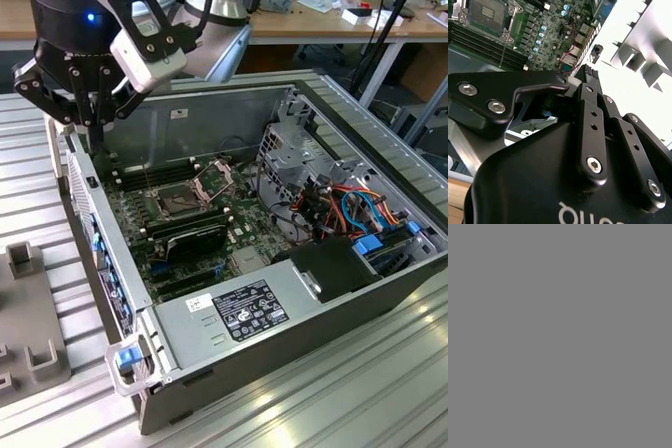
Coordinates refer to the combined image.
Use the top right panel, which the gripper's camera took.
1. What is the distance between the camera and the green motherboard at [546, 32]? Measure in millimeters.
Depth: 319 mm.
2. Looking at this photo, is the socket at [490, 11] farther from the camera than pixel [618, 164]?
Yep
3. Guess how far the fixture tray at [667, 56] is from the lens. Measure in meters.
It's roughly 0.295 m from the lens.
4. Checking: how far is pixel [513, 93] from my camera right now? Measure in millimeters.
Around 87 mm.
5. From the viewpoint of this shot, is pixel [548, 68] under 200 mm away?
Nope
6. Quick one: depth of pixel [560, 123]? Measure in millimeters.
93 mm, roughly.
